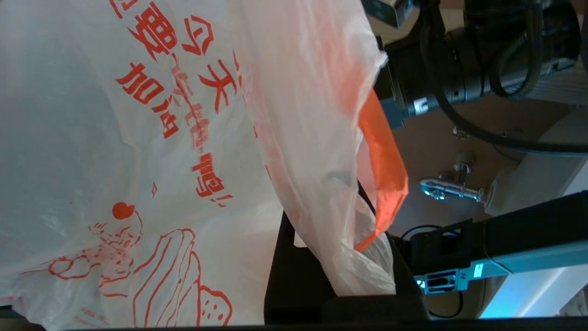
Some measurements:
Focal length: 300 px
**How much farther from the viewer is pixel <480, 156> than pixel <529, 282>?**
29.5 cm.

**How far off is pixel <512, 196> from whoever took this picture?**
64.1 cm.

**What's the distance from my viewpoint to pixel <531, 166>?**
63.8 cm.

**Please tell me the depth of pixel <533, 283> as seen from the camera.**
55.8 cm.

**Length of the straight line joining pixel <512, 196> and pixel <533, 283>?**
17.8 cm.

